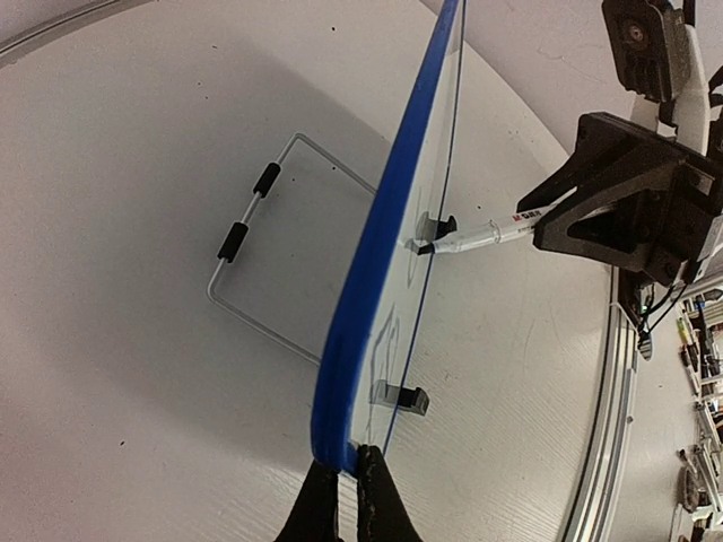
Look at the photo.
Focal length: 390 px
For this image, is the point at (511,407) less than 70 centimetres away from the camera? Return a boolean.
true
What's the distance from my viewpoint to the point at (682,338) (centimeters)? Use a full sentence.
Measured from the camera, the point at (682,338) is 67.8 centimetres away.
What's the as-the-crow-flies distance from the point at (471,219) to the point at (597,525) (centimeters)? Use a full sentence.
The direct distance between the point at (471,219) and the point at (597,525) works out to 40.9 centimetres.
